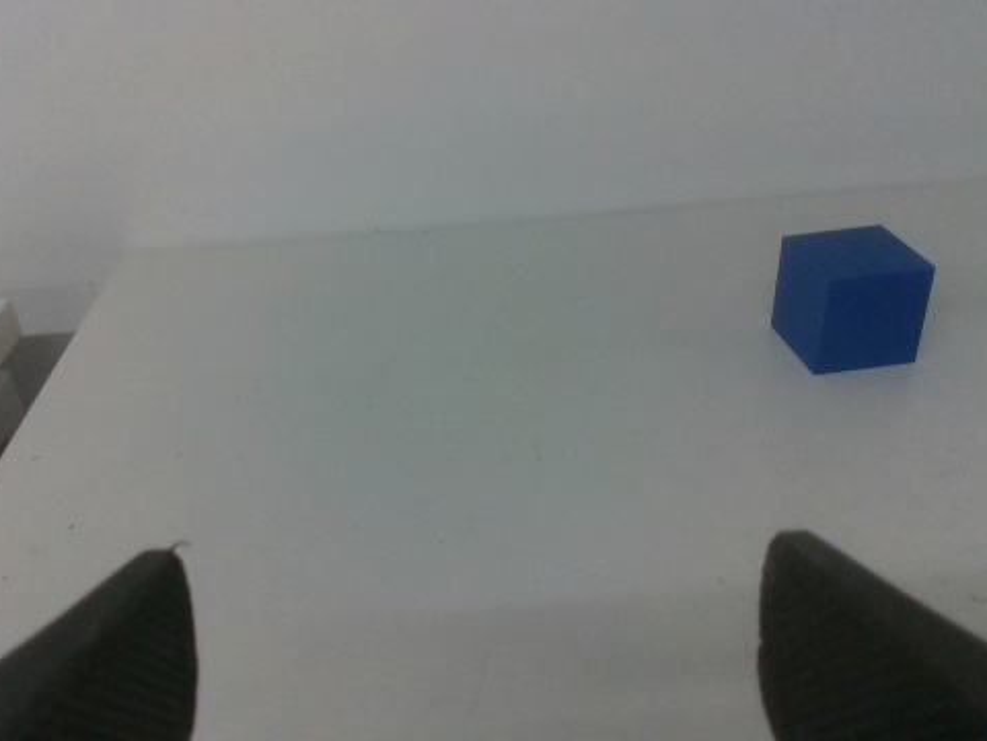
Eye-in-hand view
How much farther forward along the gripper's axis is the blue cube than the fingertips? Moving straight along its axis, the tool tip reaches the level of the blue cube after 29.4 centimeters.
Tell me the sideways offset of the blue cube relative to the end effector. Relative to the jaws, the side-to-side position of the blue cube is 17.4 centimeters right.
